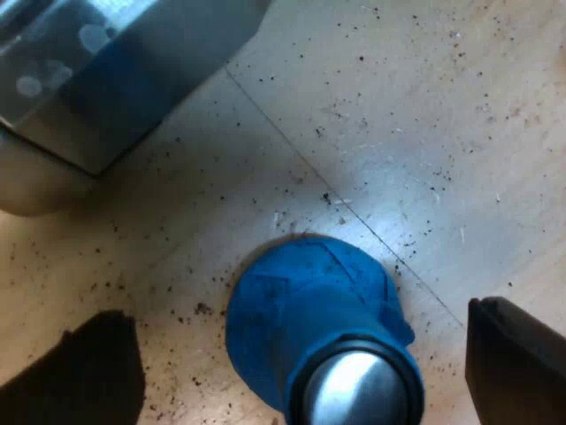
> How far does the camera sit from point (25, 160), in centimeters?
11.1
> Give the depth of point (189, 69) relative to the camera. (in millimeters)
135
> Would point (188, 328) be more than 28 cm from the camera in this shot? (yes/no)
No
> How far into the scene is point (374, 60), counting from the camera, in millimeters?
160
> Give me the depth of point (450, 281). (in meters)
0.164
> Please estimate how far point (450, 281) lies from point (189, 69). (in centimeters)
9.7
